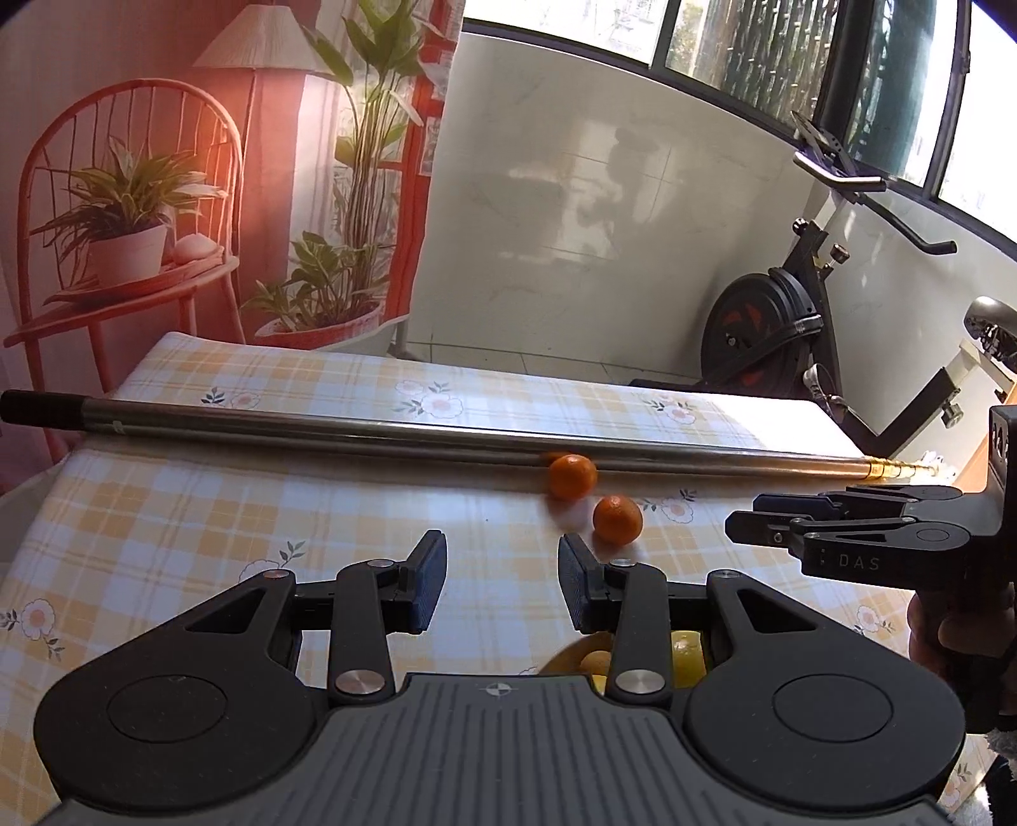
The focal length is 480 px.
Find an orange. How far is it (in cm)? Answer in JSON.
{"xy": [616, 514], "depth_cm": 32.7}
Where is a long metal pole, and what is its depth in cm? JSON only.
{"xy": [361, 437], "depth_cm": 34.9}
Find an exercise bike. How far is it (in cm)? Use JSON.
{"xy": [768, 337], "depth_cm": 117.4}
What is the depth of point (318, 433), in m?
0.341
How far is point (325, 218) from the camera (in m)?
0.858
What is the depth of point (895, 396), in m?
0.980
